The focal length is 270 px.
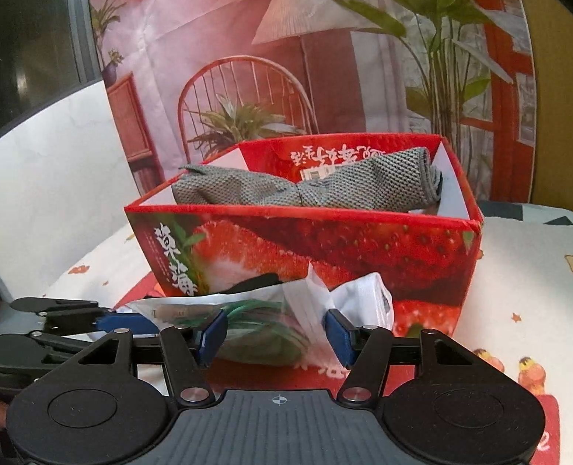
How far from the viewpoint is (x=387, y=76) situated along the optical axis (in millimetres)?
463

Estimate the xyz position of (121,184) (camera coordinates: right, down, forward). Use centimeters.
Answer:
(-73.2, -22.4, 105.5)

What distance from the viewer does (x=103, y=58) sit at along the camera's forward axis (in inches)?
26.44

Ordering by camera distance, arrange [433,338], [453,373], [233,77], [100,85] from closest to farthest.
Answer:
[453,373]
[433,338]
[233,77]
[100,85]

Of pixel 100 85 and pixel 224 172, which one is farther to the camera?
pixel 100 85

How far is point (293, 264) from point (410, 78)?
1.599 ft

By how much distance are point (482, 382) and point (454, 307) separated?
10.8 centimetres

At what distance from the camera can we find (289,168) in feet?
1.312

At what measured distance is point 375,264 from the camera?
0.506 ft

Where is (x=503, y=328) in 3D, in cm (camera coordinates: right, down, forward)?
(20.0, 8.3, 18.2)

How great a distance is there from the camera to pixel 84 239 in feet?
3.363

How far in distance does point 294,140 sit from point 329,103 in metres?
0.243

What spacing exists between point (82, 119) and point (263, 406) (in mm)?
1296

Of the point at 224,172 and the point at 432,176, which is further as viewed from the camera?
the point at 224,172

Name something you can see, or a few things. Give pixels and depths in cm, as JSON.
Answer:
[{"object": "cloth", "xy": [307, 183], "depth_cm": 29.0}, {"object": "box", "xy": [362, 246], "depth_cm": 15.2}, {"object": "white wall", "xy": [49, 176], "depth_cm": 84.8}]

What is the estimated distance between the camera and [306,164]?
384 millimetres

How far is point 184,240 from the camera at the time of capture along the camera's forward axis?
0.739 ft

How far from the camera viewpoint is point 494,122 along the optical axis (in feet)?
1.319
